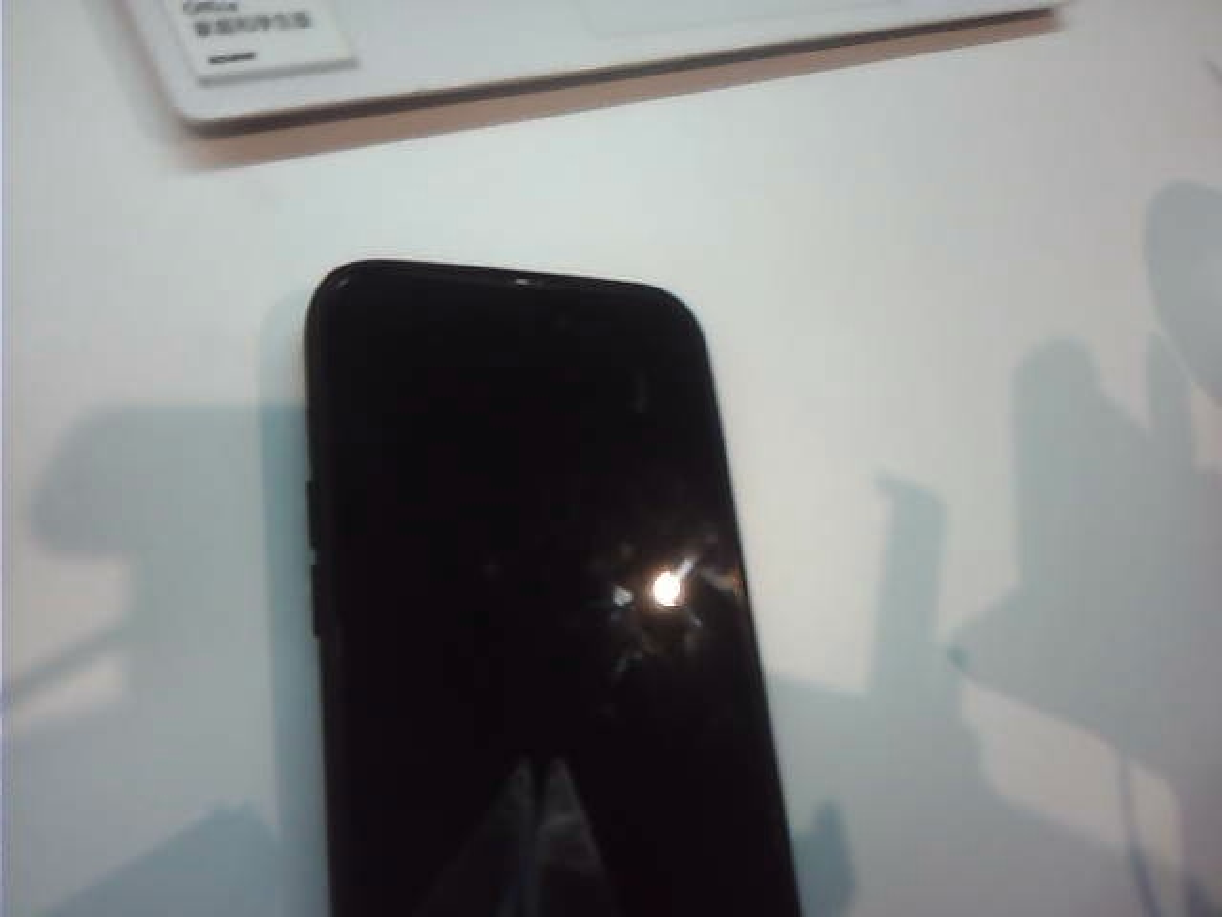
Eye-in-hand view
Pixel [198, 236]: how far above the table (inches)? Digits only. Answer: 0
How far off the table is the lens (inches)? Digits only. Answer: 6
